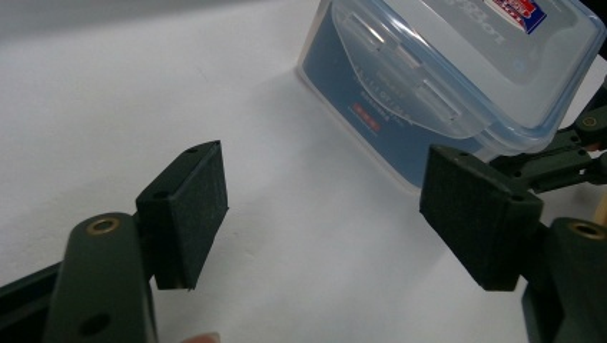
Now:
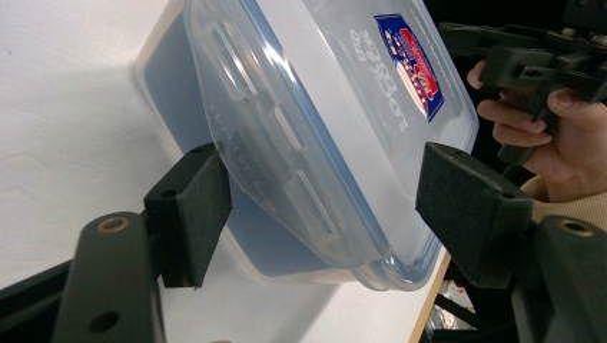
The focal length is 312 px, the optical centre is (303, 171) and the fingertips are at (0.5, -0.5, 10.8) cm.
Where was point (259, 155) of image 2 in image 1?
[394, 83]
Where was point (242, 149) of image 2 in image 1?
[382, 87]
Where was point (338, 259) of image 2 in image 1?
[464, 131]
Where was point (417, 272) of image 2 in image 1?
[541, 130]
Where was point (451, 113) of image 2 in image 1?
[560, 24]
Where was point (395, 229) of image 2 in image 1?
[511, 106]
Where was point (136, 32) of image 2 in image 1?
[293, 50]
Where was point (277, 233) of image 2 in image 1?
[418, 138]
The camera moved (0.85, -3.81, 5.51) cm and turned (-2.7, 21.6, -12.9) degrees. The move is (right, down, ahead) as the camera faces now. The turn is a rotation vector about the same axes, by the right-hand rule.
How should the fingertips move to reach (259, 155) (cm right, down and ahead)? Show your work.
Same point in image 1: (394, 83)
Lens distortion: small
Corrected for the turn = (394, 83) rotated by (2.7, -21.6, 12.9) degrees = (293, 80)
Parallax in y = 80 - 155 = -75 px
Pixels from centre = 80 - 171 = -91 px
Depth = (focal length × move down - pixels from centre × move ahead) / parallax = (312 × (-3.81) - (-91) × 5.51) / (-75) = (-1188.72 - (-501.41)) / (-75) = -687.31 / (-75) = 9.2 cm
Right of the camera = (x - centre x) × depth / focal length = (259 - 303) × 9.2 / 312 = -1.3 cm
Down from the camera = (y - centre y) × depth / focal length = (155 - 171) × 9.2 / 312 = -0.5 cm
From the fingertips = (right, down, depth) - fingertips = (-1.3, -0.5, 9.2) - (0.5, -0.5, 10.8) = (-1.8, 0.0, -1.6) cm
Would the fingertips close on that exact spot? yes
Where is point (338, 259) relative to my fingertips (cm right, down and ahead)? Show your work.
Same point in image 1: (464, 131)
Lens distortion: small
Corrected for the turn = (464, 131) rotated by (2.7, -21.6, 12.9) degrees = (341, 142)
Parallax in y = 142 - 259 = -117 px
Pixels from centre = 142 - 171 = -29 px
Depth = (focal length × move down - pixels from centre × move ahead) / parallax = (312 × (-3.81) - (-29) × 5.51) / (-117) = (-1188.72 - (-159.79)) / (-117) = -1028.93 / (-117) = 8.8 cm
Right of the camera = (x - centre x) × depth / focal length = (338 - 303) × 8.8 / 312 = 1.0 cm
Down from the camera = (y - centre y) × depth / focal length = (259 - 171) × 8.8 / 312 = 2.5 cm
From the fingertips = (right, down, depth) - fingertips = (1.0, 2.5, 8.8) - (0.5, -0.5, 10.8) = (0.5, 3.0, -2.0) cm
Would the fingertips close on that exact spot? no
